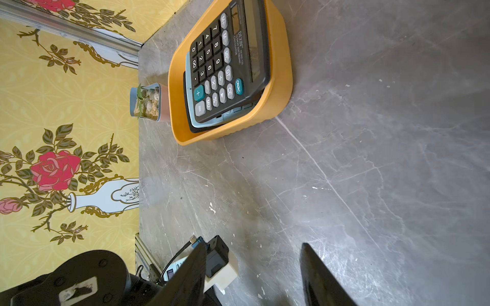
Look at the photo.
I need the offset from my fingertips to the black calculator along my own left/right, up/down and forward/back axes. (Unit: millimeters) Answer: 26 mm left / 85 mm up / 174 mm forward
